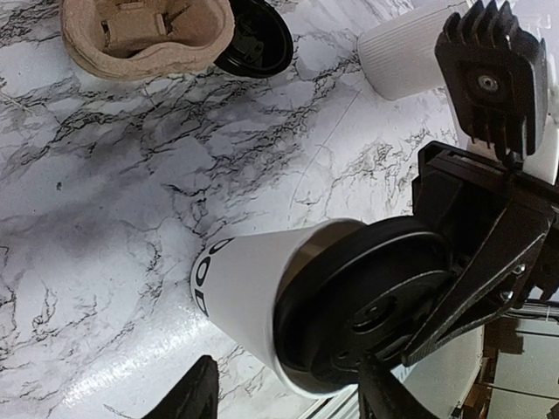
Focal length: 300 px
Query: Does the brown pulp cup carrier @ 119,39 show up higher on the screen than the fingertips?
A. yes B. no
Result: A
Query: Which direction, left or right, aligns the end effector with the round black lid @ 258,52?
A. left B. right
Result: A
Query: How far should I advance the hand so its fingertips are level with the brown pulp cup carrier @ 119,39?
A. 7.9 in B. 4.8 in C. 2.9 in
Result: B
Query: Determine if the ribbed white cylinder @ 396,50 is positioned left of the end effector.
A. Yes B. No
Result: B
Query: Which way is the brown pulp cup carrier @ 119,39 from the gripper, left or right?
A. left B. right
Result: A
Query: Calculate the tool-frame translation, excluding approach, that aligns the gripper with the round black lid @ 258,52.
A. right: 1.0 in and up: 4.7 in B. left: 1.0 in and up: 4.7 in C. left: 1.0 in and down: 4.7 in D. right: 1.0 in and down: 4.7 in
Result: B
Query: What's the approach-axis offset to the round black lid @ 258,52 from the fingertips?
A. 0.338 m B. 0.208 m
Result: B
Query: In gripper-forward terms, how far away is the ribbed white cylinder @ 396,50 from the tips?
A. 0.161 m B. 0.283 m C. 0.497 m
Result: B
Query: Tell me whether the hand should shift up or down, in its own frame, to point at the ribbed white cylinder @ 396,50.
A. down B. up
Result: B
